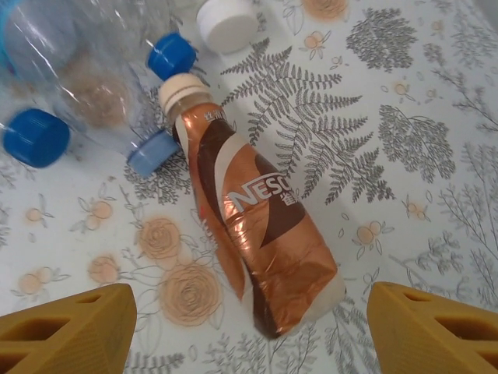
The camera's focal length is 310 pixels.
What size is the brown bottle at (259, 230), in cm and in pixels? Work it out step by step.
Actual size ≈ 16.3 cm
Opposite edges: (171, 78), (311, 320)
Size in pixels = sqrt((311 - 171)^2 + (320 - 78)^2) = 280 px
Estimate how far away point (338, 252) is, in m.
0.216
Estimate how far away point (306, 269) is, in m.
0.151
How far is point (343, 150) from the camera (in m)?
0.231
